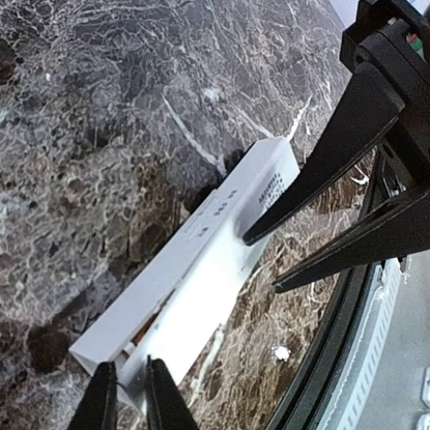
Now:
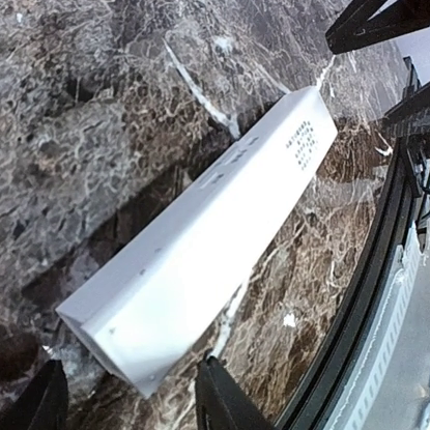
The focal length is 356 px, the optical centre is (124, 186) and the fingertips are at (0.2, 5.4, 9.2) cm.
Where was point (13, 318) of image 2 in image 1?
[49, 320]
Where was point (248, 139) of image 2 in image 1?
[228, 190]
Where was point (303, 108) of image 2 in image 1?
[273, 159]
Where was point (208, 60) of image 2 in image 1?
[199, 110]
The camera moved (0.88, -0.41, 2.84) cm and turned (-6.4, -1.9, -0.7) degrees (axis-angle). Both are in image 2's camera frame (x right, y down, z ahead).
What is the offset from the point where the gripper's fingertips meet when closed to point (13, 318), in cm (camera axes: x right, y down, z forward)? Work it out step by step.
Same point in image 1: (49, 320)
Lens distortion: noticeable, but triangulation still works here
With the camera's turn undone = (49, 320) rotated by (6.4, 1.9, 0.7) degrees = (62, 275)
Parallax in x = 62 − 13 = 49 px
Pixels from centre = 62 − 124 = -62 px
Depth = (focal length × move right − pixels from centre × move ahead) ÷ parallax = (356 × 0.88 − (-62) × 2.84) ÷ 49 = (313.28 − (-176.08)) ÷ 49 = 489.36 ÷ 49 = 10.0 cm
Right of the camera ≈ -3.4 cm
Down from the camera ≈ 4.0 cm
From the fingertips = (right, down, depth) − fingertips = (-3.4, 4.0, 10.0) − (0.2, 5.4, 9.2) = (-3.6, -1.4, 0.8) cm
Between the fingers? maybe
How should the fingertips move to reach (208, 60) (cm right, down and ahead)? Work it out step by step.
Same point in image 1: (199, 110)
Lens distortion: too large to triangulate
Estimated depth ≈ 15.0 cm
Right of the camera ≈ 3.8 cm
Down from the camera ≈ -5.6 cm
From the fingertips = (right, down, depth) − fingertips = (3.8, -5.6, 15.0) − (0.2, 5.4, 9.2) = (3.6, -11.0, 5.8) cm
Between the fingers? no
